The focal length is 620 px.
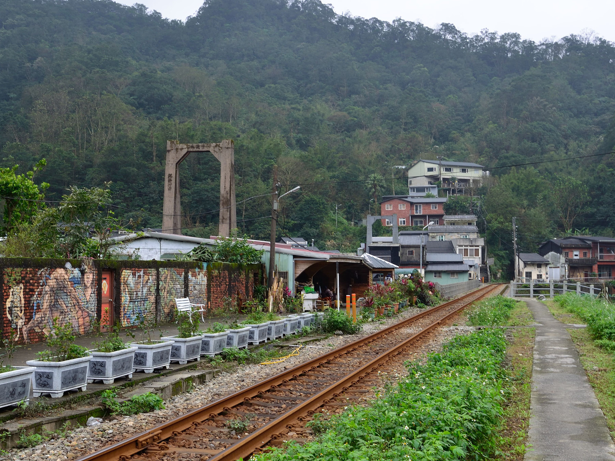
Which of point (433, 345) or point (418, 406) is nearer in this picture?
point (418, 406)

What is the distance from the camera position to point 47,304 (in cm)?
1405

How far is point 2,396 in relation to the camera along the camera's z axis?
24.2 ft

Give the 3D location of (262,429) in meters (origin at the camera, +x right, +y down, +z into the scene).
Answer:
(-0.52, 2.32, 7.21)

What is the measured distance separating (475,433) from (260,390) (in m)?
4.55

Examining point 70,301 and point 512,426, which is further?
point 70,301

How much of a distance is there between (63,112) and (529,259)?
2224 inches

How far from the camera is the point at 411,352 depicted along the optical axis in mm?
15359

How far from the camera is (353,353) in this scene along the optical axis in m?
15.2

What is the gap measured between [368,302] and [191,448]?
22.1 meters

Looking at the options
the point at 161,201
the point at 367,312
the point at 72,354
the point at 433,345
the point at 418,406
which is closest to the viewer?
the point at 418,406

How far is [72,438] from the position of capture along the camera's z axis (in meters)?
7.01

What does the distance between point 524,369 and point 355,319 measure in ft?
33.2

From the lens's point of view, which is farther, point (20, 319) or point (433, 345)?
point (433, 345)

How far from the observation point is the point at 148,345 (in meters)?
10.8

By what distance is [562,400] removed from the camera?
8803 mm

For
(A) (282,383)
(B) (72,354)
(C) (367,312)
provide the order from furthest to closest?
(C) (367,312) → (A) (282,383) → (B) (72,354)

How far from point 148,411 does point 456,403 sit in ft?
14.2

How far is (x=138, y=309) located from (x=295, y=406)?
9.85 meters

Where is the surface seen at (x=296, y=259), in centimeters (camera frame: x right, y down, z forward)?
(-49, 127, 2716)

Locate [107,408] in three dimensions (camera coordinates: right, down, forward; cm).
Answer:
(-270, 240, 828)

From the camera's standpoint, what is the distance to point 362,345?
16.8 metres

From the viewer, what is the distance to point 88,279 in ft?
51.2
